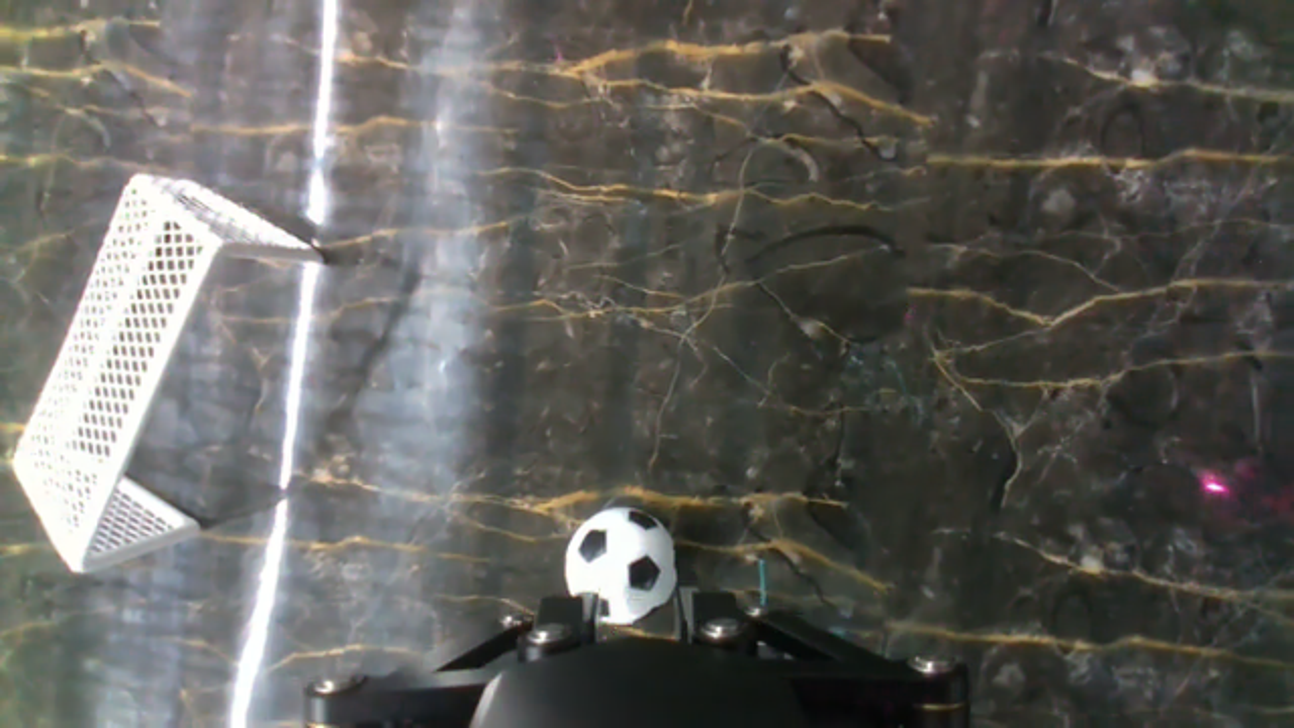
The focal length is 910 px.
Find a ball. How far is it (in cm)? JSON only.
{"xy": [621, 569], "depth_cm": 26.2}
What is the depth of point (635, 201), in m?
0.302
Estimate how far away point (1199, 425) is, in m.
0.274
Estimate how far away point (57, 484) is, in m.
0.292
